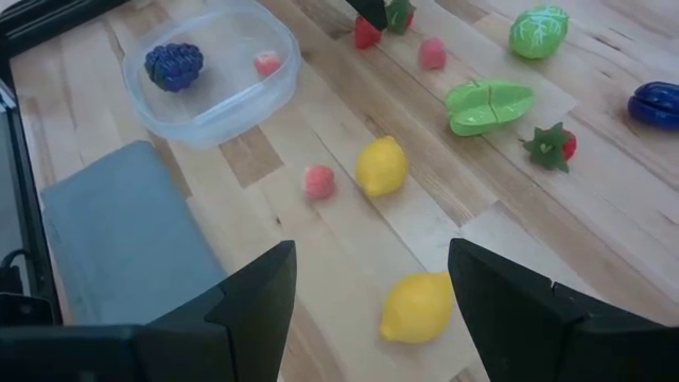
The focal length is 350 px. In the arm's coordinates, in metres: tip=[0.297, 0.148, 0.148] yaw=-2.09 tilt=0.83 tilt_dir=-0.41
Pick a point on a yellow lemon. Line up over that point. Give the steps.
Yellow lemon: pixel (420, 300)
Spot straight below the gripper: (382, 312)
Offset right in the picture ≈ 0.024 m
Offset up in the picture ≈ 0.006 m
Picture right, in the arm's axes = (cos(yaw), sin(yaw)) = (cos(-2.09), sin(-2.09)) = (-0.496, -0.868)
Picture up, in the arm's axes = (-sin(yaw), cos(yaw)) = (0.868, -0.496)
Move = offset right × picture right + offset up × picture up = 0.024 × (-0.496, -0.868) + 0.006 × (0.868, -0.496) = (-0.007, -0.024) m
Goal = tip + move = (0.297, 0.148) + (-0.007, -0.024) = (0.290, 0.124) m
Distance to move = √((-0.007)² + (-0.024)²) = 0.025 m
Lined up before the move (within 0.02 m)? 0.025 ≥ 0.02, so no
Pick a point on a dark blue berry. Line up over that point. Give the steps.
Dark blue berry: pixel (173, 65)
Spot straight below the gripper: (382, 312)
Offset right in the picture ≈ -0.206 m
Offset up in the picture ≈ 0.250 m
Picture right, in the arm's axes = (cos(yaw), sin(yaw)) = (cos(-2.09), sin(-2.09)) = (-0.496, -0.868)
Picture up, in the arm's axes = (-sin(yaw), cos(yaw)) = (0.868, -0.496)
Move = offset right × picture right + offset up × picture up = -0.206 × (-0.496, -0.868) + 0.250 × (0.868, -0.496) = (0.319, 0.055) m
Goal = tip + move = (0.297, 0.148) + (0.319, 0.055) = (0.616, 0.203) m
Distance to move = √(0.319² + 0.055²) = 0.324 m
Lined up before the move (within 0.02 m)? 0.324 ≥ 0.02, so no
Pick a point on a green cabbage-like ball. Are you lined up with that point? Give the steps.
Green cabbage-like ball: pixel (538, 31)
Spot straight below the gripper: (382, 312)
Offset right in the picture ≈ 0.159 m
Offset up in the picture ≈ 0.248 m
Picture right, in the arm's axes = (cos(yaw), sin(yaw)) = (cos(-2.09), sin(-2.09)) = (-0.496, -0.868)
Picture up, in the arm's axes = (-sin(yaw), cos(yaw)) = (0.868, -0.496)
Move = offset right × picture right + offset up × picture up = 0.159 × (-0.496, -0.868) + 0.248 × (0.868, -0.496) = (0.136, -0.261) m
Goal = tip + move = (0.297, 0.148) + (0.136, -0.261) = (0.433, -0.113) m
Distance to move = √(0.136² + (-0.261)²) = 0.294 m
Lined up (within 0.02 m)? 0.294 ≥ 0.02, so no
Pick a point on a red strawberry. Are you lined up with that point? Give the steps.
Red strawberry: pixel (366, 33)
Spot straight below the gripper: (382, 312)
Offset right in the picture ≈ -0.003 m
Offset up in the picture ≈ 0.294 m
Picture right, in the arm's axes = (cos(yaw), sin(yaw)) = (cos(-2.09), sin(-2.09)) = (-0.496, -0.868)
Picture up, in the arm's axes = (-sin(yaw), cos(yaw)) = (0.868, -0.496)
Move = offset right × picture right + offset up × picture up = -0.003 × (-0.496, -0.868) + 0.294 × (0.868, -0.496) = (0.257, -0.143) m
Goal = tip + move = (0.297, 0.148) + (0.257, -0.143) = (0.554, 0.005) m
Distance to move = √(0.257² + (-0.143)²) = 0.294 m
Lined up (within 0.02 m)? 0.294 ≥ 0.02, so no
